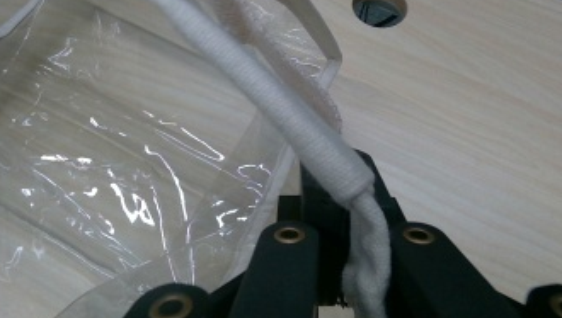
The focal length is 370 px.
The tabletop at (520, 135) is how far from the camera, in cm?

27.7 centimeters

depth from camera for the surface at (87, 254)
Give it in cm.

26.0 centimeters

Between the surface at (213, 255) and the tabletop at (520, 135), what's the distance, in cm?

24.8 centimeters

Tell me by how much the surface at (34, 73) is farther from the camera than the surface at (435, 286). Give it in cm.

25.5 centimeters

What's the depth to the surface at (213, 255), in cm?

25.7 centimeters

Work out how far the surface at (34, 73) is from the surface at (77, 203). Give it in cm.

12.5 centimeters

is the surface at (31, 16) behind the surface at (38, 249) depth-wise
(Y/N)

Y

